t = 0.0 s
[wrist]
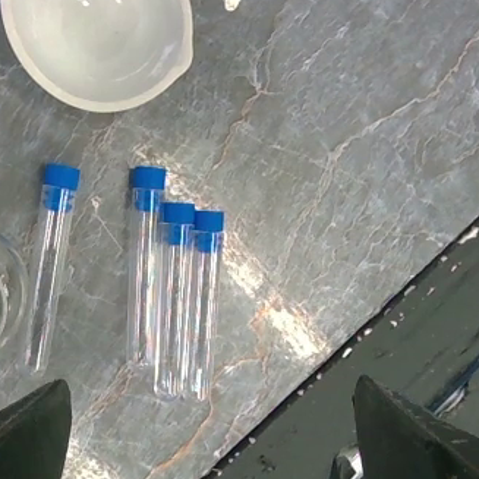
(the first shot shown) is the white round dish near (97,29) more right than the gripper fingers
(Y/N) N
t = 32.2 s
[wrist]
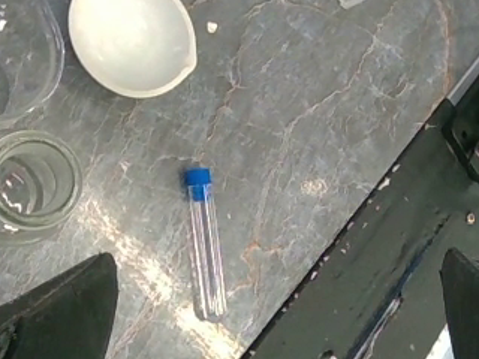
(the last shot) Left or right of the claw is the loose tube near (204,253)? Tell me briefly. Left, I think.
